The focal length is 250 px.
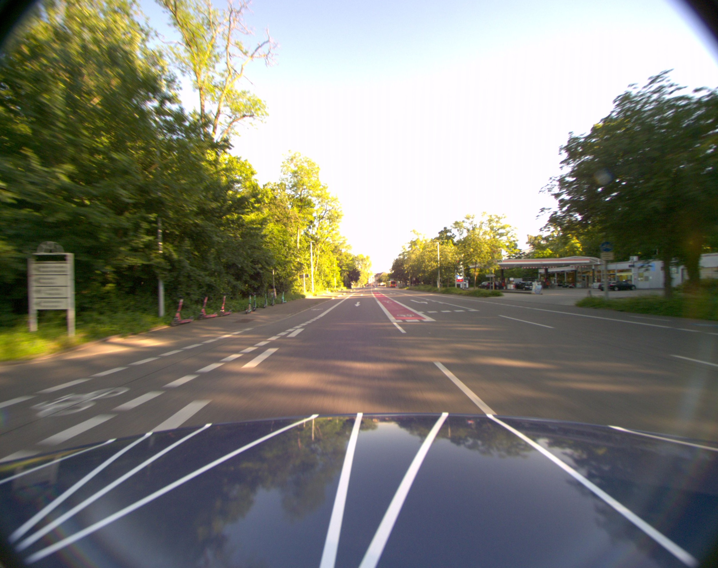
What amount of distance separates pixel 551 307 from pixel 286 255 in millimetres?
22040

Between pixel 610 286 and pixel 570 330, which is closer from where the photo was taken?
pixel 570 330

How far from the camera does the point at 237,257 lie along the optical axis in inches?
498

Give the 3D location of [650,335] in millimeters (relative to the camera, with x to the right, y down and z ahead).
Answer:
(8191, 1380, 7123)

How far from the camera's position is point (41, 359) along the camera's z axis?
613cm

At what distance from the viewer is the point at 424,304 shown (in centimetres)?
1822

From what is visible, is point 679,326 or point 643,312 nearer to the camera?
point 679,326

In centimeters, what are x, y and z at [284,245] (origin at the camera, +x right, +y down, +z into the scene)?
(-753, -406, 2492)

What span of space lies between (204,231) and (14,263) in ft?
17.0

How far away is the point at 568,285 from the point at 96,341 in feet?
211

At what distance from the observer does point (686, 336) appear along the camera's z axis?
698 cm

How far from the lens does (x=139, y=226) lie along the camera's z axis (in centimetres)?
789

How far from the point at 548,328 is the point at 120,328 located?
1417 cm

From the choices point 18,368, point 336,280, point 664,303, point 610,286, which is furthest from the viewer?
point 336,280

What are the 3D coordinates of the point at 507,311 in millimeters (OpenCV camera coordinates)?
(7712, 1294, 13266)

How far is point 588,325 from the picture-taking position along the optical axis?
29.0 ft

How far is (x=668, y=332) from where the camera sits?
25.0 feet

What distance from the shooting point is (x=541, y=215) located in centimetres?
1296

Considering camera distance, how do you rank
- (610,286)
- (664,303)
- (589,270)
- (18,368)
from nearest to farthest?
(18,368) < (664,303) < (610,286) < (589,270)

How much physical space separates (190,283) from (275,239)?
392 inches

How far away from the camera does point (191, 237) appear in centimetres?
1137

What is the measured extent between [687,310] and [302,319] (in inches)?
641
